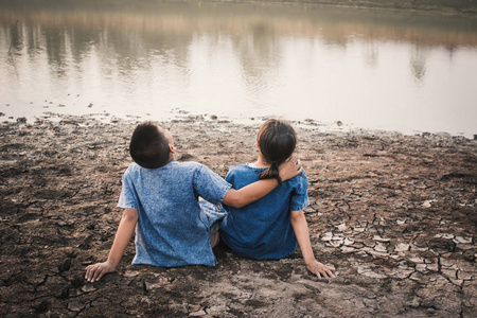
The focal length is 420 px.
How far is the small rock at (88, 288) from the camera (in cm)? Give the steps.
Edges: (81, 290), (95, 287)
Actual span: about 7.7 cm
Apparent span = sqrt((95 - 81)^2 + (290 - 287)^2) = 14 px
Depth = focal length * actual span / apparent span = 420 * 7.7 / 14 = 231.0 cm
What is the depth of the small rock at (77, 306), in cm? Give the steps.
Edges: (67, 305), (85, 306)
Actual span: about 8.8 cm
Apparent span = sqrt((85 - 67)^2 + (306 - 305)^2) = 18 px
Depth = focal length * actual span / apparent span = 420 * 8.8 / 18 = 205.3 cm
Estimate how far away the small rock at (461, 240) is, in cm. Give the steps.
Edges: (453, 239), (472, 241)
Actual span: about 13.4 cm
Apparent span = sqrt((472 - 453)^2 + (241 - 239)^2) = 19 px
Depth = focal length * actual span / apparent span = 420 * 13.4 / 19 = 296.2 cm
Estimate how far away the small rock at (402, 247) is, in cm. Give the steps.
Edges: (395, 246), (409, 248)
Actual span: about 9.8 cm
Apparent span = sqrt((409 - 395)^2 + (248 - 246)^2) = 14 px
Depth = focal length * actual span / apparent span = 420 * 9.8 / 14 = 294.0 cm
